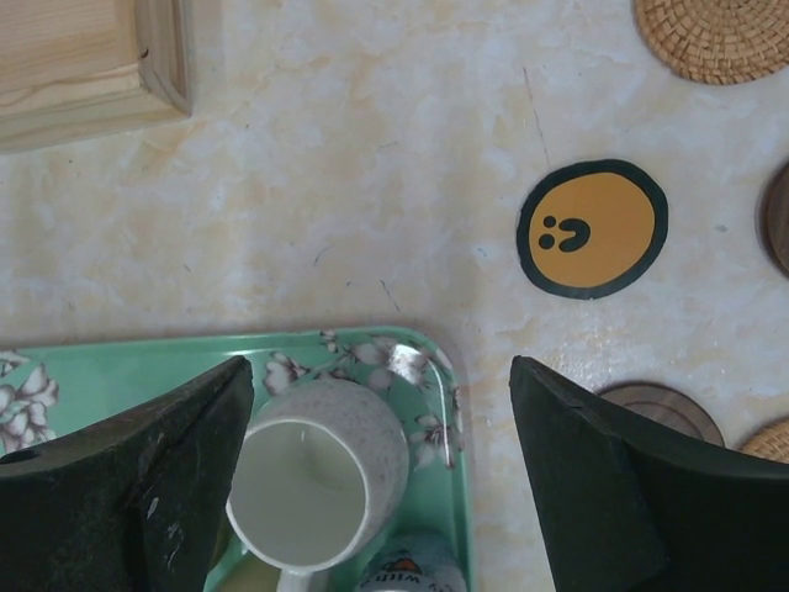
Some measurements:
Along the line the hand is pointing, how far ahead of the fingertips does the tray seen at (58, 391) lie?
10 cm.
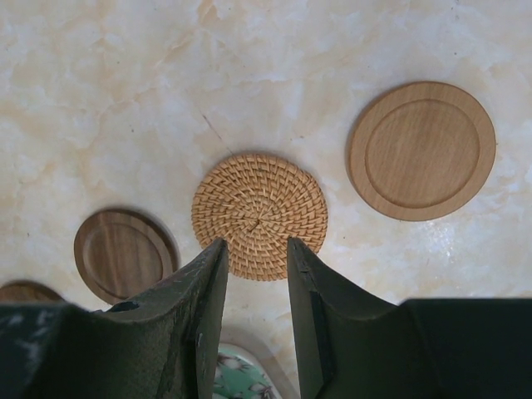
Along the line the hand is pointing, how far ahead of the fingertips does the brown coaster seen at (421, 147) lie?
8 cm.
